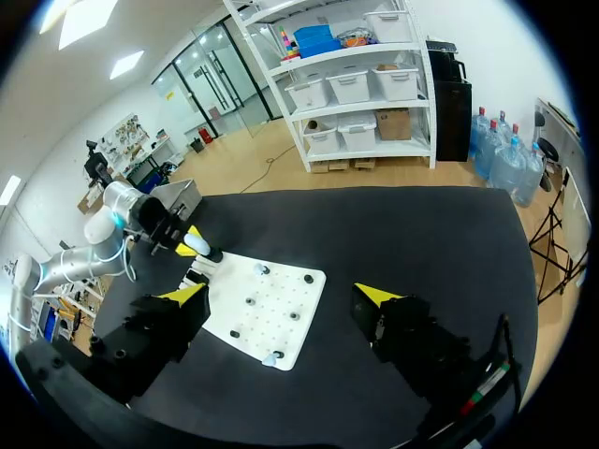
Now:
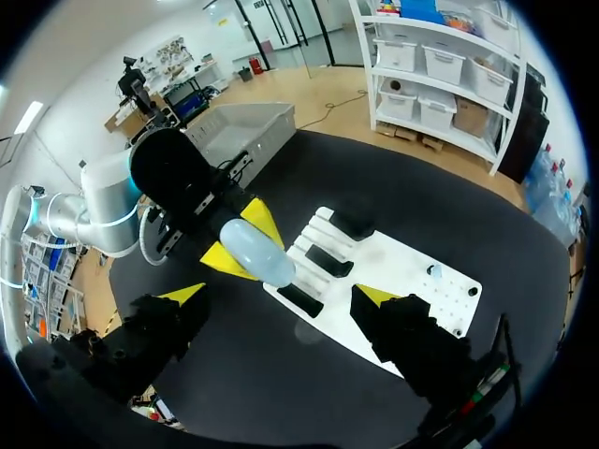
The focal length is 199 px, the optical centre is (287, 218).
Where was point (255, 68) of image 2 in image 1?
[205, 138]
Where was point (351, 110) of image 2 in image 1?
[288, 159]
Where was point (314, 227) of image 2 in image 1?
[198, 261]
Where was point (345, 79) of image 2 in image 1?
[282, 130]
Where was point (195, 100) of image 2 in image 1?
[155, 178]
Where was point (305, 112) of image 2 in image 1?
[250, 172]
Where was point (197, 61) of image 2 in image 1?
[153, 138]
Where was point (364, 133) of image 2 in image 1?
[301, 178]
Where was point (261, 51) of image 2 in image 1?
[207, 120]
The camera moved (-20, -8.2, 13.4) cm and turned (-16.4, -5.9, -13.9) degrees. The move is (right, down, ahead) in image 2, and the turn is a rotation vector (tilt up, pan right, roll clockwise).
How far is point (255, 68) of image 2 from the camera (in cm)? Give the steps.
Same point in image 1: (205, 138)
Lens distortion: too large to triangulate
Depth ~ 335.2 cm
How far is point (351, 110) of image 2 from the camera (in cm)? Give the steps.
Same point in image 1: (288, 159)
Lens distortion: too large to triangulate
Depth ~ 174.1 cm
